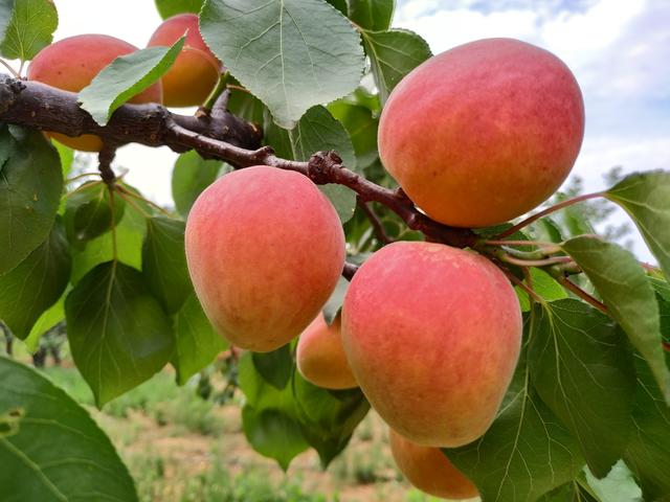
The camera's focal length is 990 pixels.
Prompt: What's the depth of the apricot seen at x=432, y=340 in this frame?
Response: 24.9 centimeters

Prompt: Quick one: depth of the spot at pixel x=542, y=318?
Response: 29.6 centimeters

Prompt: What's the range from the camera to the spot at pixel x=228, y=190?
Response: 26.7 centimeters

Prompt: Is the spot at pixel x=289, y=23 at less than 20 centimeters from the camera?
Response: No

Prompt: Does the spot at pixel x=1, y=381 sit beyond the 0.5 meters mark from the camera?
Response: No

